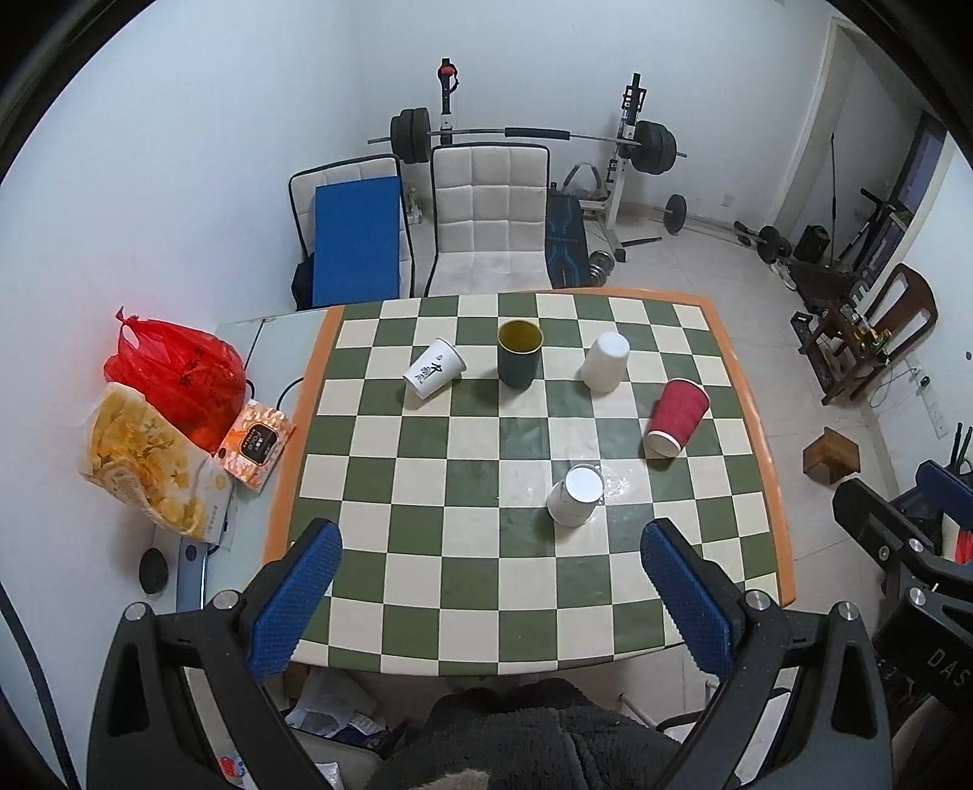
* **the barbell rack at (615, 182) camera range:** 188.1 cm
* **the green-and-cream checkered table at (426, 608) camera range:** 42.9 cm
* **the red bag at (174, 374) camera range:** 44.0 cm
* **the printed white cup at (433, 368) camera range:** 55.3 cm
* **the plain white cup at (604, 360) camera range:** 54.5 cm
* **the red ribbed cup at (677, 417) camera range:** 51.2 cm
